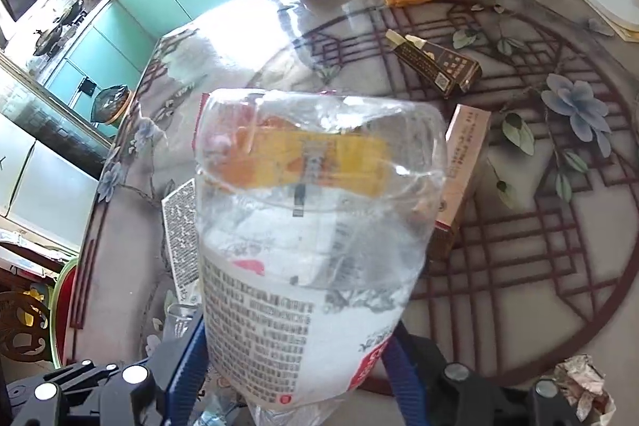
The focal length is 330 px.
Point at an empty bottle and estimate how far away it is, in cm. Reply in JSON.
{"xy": [315, 255], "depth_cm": 7.2}
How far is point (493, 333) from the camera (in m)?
0.172
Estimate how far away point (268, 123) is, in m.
0.072
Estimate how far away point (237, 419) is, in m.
0.215
